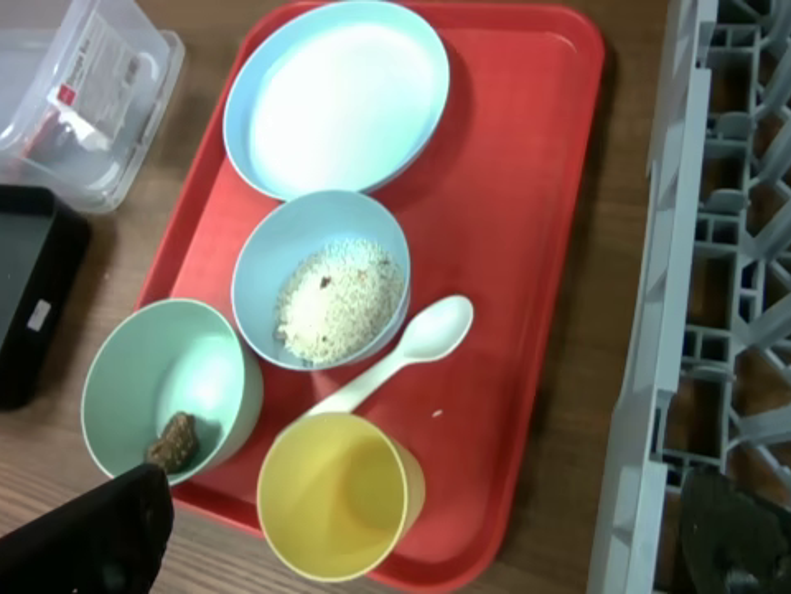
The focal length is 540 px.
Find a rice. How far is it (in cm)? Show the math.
Position in the image: (340, 296)
Opposite edges: (288, 350), (386, 252)
Apparent span = sqrt((386 - 288)^2 + (350 - 252)^2) = 139 px
True span ≈ 9.2 cm
Distance = focal length * true span / apparent span = 540 * 9.2 / 139 = 35.7 cm
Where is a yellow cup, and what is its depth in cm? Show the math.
Position in the image: (340, 480)
Opposite edges: (284, 560), (382, 432)
Apparent span = sqrt((382 - 284)^2 + (560 - 432)^2) = 161 px
True span ≈ 8.8 cm
Distance = focal length * true span / apparent span = 540 * 8.8 / 161 = 29.5 cm
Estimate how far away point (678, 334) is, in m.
0.223
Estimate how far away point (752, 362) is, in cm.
30.0
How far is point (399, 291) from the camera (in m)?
0.352
